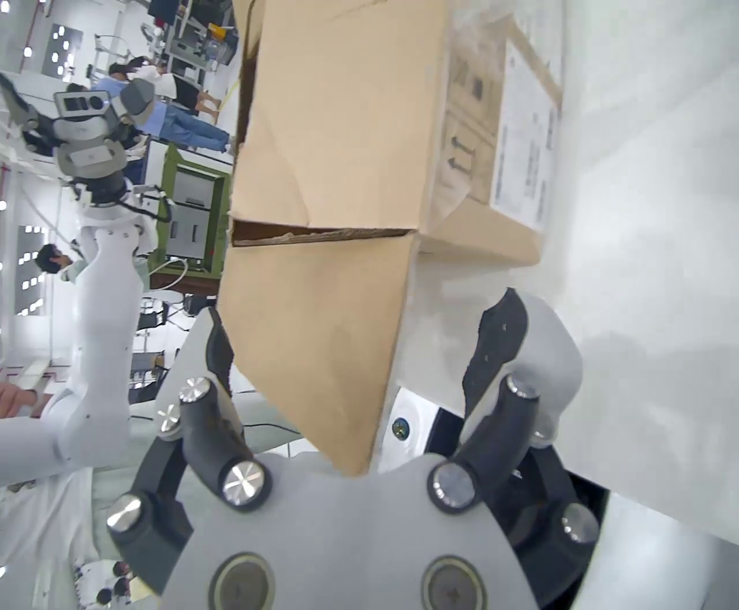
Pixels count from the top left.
[request] Roughly how far is the spot at pixel (493, 478) from the spot at pixel (567, 76) in the actual scene, in millimetres?
[reply] 300
[request] Give me the direct distance from the spot at pixel (195, 157) to the spot at pixel (541, 274). I need it in millimetres.
[reply] 2133
[request] Are the camera and the spot at pixel (198, 156) separated by more than 1000 millimetres? True or false?
[reply] true
[request] What depth would a depth sensor at the camera report for the spot at pixel (541, 274), in millimetres?
[reply] 227
